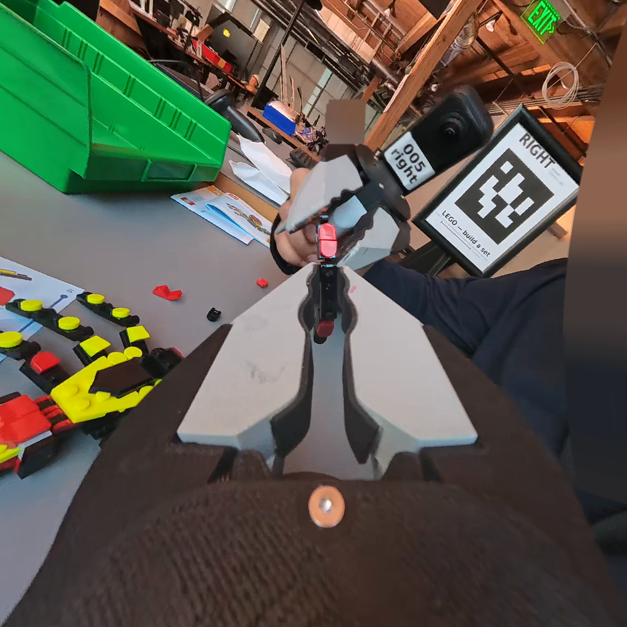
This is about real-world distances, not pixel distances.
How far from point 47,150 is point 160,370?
8.43 inches

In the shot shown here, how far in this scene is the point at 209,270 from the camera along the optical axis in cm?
29.3

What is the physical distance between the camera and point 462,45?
3.307 m

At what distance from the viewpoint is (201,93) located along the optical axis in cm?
80.1

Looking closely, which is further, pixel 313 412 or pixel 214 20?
pixel 214 20

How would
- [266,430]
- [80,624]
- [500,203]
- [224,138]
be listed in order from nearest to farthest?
1. [80,624]
2. [266,430]
3. [224,138]
4. [500,203]

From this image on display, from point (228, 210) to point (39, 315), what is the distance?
0.960 feet

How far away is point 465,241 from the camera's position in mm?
701

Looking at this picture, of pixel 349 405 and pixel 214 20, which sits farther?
pixel 214 20

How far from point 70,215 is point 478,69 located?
20.227ft

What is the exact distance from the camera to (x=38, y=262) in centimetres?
19.3

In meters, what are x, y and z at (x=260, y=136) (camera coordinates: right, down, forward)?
(-0.121, -0.409, 0.678)

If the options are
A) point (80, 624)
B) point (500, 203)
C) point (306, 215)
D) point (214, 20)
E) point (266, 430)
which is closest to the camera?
point (80, 624)

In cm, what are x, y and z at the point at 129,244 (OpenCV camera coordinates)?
(-15.2, -5.8, 25.7)

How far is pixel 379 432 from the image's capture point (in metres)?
0.069

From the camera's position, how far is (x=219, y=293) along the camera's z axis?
0.275 metres

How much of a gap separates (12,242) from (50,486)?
0.511 ft

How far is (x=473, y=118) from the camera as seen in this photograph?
19.6cm

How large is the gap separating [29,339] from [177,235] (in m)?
0.176

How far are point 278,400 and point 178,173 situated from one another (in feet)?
1.142

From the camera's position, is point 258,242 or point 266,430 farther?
point 258,242

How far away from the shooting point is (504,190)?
64.0 centimetres

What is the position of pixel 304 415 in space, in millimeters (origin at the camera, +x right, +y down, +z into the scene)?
(-2, 25, 78)
